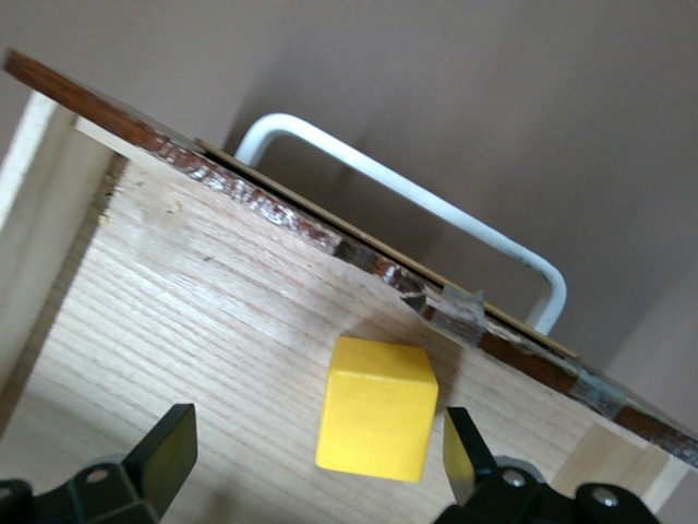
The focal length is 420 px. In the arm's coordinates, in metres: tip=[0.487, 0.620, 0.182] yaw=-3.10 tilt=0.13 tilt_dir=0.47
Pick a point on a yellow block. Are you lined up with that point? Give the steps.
Yellow block: pixel (382, 392)
Going straight down, the gripper lands at: (333, 389)
Offset right in the image ~ 0.022 m
Offset up in the image ~ -0.001 m
Image right, in the arm's axes = (cos(yaw), sin(yaw)) = (cos(-3.10), sin(-3.10)) = (-0.999, -0.042)
Image up, in the arm's axes = (-sin(yaw), cos(yaw)) = (0.042, -0.999)
Move = offset right * image right + offset up * image up = 0.022 * (-0.999, -0.042) + (-0.001) * (0.042, -0.999) = (-0.022, 0.000) m
Target = tip + move = (0.487, 0.620) + (-0.022, 0.000) = (0.465, 0.620) m
Distance to move = sqrt((-0.022)**2 + 0.000**2) = 0.022 m
Lined up (within 0.02 m)? 0.022 >= 0.02, so no
